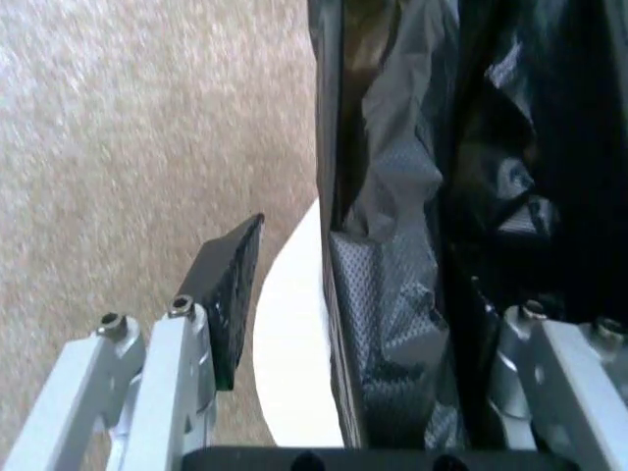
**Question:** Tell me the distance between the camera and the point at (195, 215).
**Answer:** approx. 12.3 inches

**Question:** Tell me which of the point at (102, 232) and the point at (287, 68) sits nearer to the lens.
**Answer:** the point at (102, 232)

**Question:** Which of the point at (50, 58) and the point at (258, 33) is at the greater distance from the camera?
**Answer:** the point at (258, 33)

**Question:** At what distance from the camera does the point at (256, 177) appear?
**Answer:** approx. 13.5 inches

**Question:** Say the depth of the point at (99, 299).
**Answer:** approx. 10.6 inches

